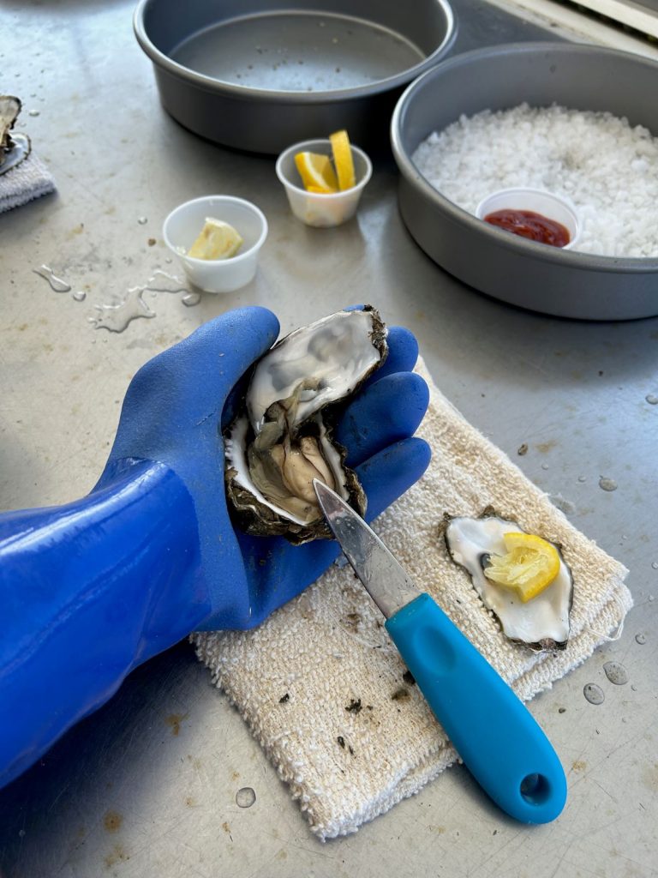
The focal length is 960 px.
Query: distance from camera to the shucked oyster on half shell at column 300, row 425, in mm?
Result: 486
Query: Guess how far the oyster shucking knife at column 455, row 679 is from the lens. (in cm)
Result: 42.1
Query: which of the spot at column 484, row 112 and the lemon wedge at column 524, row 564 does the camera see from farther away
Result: spot at column 484, row 112
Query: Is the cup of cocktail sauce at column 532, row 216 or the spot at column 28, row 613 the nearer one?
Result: spot at column 28, row 613
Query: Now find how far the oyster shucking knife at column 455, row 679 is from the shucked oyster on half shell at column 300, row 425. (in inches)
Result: 5.8
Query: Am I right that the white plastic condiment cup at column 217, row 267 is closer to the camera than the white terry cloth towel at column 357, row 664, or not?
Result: No
